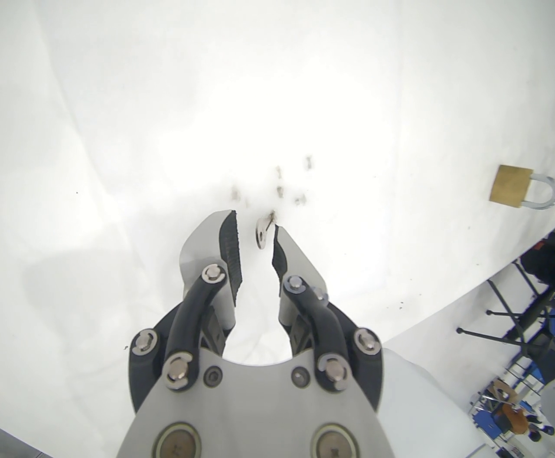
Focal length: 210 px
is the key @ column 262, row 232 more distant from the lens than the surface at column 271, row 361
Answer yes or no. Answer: No.
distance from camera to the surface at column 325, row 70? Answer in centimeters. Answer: About 12.5 centimeters.
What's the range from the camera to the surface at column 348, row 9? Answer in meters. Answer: About 0.116 meters.
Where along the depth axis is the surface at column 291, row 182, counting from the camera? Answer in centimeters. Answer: About 14.6 centimeters.
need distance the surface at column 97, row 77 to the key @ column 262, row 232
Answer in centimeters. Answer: About 12.4 centimeters.
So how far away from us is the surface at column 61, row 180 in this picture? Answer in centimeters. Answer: About 10.4 centimeters.
